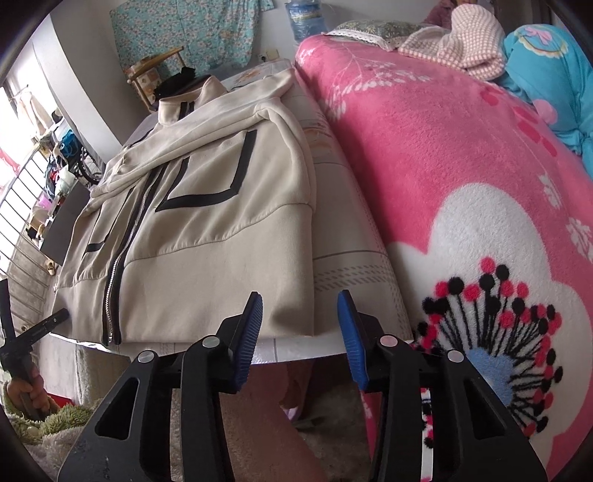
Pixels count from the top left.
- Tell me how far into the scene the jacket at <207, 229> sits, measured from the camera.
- ~19.7 cm
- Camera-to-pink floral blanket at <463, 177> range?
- ~13.2 cm
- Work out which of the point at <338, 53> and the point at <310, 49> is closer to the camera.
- the point at <338, 53>
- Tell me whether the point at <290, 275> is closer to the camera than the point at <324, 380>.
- yes
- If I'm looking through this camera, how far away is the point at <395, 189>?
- ~16.5 cm
